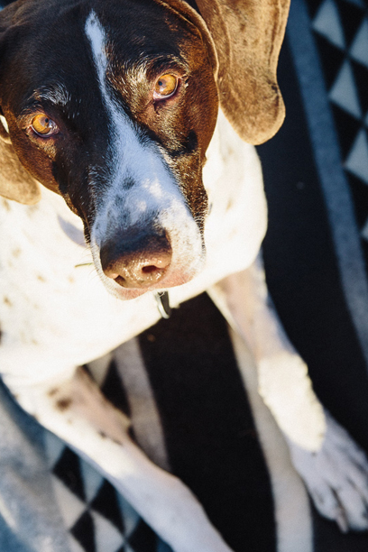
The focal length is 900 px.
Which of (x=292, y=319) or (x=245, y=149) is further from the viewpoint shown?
(x=292, y=319)

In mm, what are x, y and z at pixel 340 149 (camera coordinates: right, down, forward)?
(541, -439, 3067)

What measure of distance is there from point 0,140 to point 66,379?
2.74 ft

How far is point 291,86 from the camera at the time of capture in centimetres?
313

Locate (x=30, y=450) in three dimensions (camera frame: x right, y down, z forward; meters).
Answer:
(-0.47, 0.53, 2.85)

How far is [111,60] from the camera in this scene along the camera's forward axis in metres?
1.81

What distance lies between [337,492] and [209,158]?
3.64 feet

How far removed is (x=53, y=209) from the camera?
2.10m

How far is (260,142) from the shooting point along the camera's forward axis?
206 centimetres

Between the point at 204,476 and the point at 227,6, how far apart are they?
58.6 inches

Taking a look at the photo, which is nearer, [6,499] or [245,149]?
[245,149]

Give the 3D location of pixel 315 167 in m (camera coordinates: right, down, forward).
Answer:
(0.45, -0.38, 3.06)

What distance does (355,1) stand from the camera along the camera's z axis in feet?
10.4

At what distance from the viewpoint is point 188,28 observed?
6.29 feet

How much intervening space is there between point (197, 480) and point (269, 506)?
0.23 m

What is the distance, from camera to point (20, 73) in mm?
1879

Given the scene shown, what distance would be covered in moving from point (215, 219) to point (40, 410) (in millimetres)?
784

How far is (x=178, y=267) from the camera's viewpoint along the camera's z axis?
178 centimetres

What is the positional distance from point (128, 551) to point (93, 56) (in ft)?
5.12

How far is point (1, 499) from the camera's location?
9.21 ft
